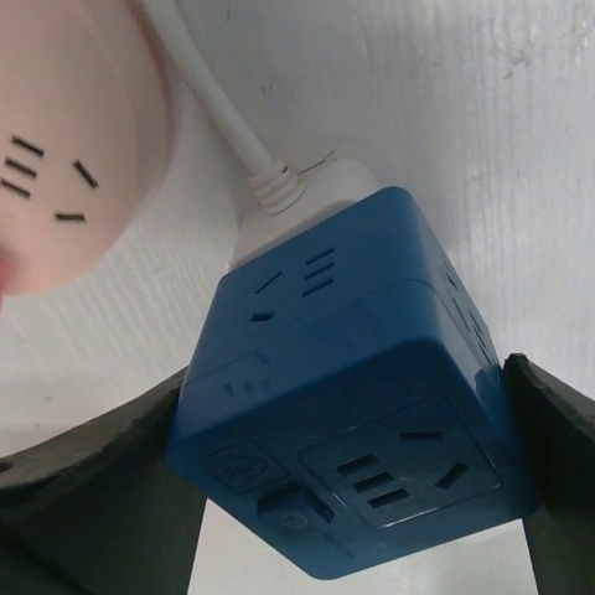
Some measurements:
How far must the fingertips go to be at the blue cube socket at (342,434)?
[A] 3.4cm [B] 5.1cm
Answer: [B]
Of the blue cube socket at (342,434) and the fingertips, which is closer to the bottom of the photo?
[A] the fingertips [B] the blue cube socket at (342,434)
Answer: [B]
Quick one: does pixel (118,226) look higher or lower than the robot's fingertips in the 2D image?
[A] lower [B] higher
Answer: [B]
